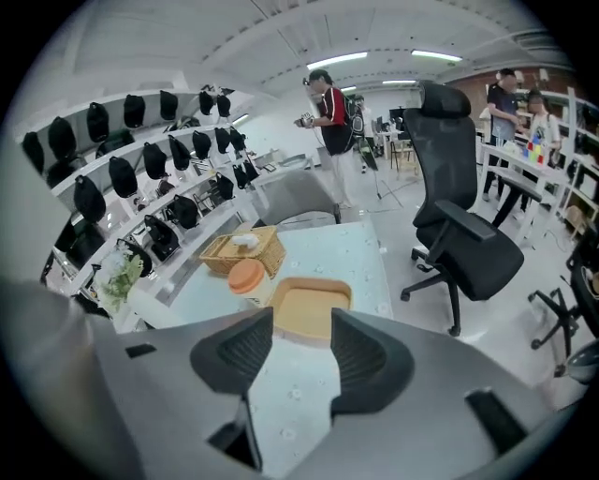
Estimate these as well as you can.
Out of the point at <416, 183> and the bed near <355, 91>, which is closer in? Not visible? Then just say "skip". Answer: skip
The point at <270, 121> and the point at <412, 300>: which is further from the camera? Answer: point at <270, 121>
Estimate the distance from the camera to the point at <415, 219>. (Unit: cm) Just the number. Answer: 65.4
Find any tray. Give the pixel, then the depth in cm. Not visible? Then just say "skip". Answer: <309, 305>, 30.1 cm
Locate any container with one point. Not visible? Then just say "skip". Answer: <245, 278>
